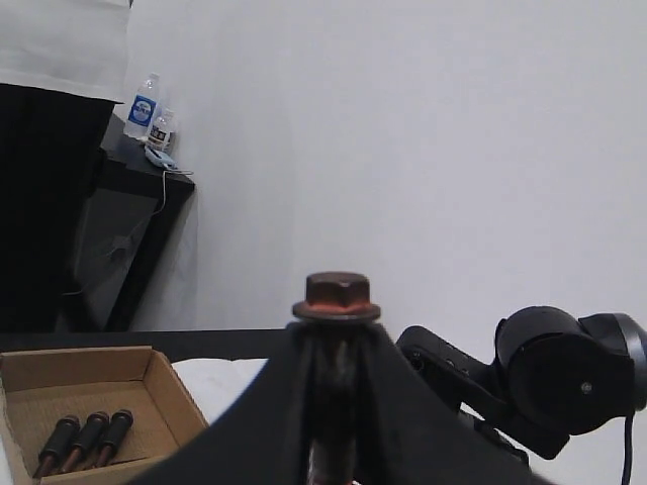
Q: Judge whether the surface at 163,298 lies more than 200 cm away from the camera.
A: No
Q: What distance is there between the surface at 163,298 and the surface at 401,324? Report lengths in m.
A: About 0.90 m
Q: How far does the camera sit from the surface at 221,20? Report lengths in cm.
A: About 143 cm
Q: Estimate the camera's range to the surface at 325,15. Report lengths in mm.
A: About 1088 mm
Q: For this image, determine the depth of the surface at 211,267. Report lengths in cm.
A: About 135 cm
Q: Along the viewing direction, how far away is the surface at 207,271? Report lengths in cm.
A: About 137 cm
